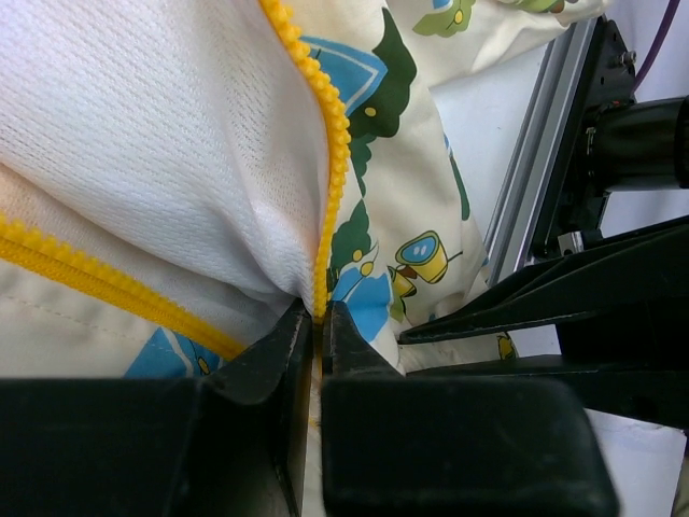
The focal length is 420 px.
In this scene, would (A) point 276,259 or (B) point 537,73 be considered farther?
(B) point 537,73

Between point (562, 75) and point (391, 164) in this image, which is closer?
point (391, 164)

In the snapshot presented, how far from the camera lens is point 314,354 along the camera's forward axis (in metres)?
0.137

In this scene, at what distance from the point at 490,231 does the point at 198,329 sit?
189 millimetres

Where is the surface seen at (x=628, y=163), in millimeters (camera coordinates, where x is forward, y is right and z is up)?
(290, 203, 69)

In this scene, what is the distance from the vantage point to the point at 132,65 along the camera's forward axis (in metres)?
0.099

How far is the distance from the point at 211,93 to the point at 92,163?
0.034 m

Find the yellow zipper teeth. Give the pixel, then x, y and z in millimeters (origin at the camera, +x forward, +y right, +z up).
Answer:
(336, 141), at (114, 0, 33)

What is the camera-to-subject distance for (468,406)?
3.3 cm

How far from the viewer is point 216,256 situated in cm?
12.7

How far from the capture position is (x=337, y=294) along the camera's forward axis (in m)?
0.144

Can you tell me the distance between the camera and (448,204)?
0.170 m

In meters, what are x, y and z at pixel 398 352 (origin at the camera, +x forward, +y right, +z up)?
(0.181, 0.027, -0.039)

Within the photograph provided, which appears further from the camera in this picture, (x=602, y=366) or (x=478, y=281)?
(x=478, y=281)

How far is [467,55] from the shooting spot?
213mm

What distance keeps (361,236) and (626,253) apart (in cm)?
8.5

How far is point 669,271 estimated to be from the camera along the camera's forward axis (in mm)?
124

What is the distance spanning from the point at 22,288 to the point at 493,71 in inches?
9.85
